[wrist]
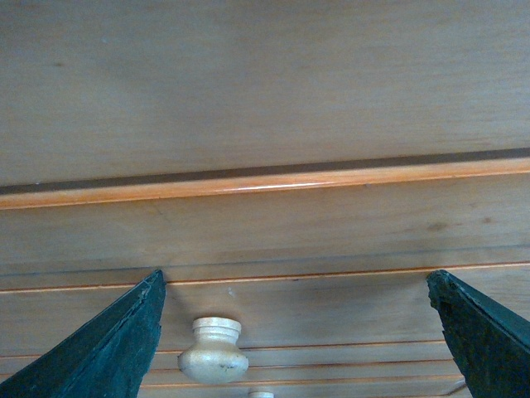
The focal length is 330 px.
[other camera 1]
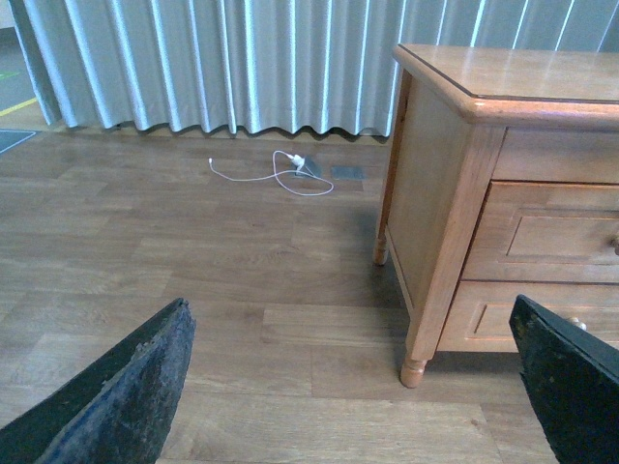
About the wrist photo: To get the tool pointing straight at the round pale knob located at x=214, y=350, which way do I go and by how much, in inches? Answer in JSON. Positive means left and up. {"left_in": 1.0, "up_in": -1.2}
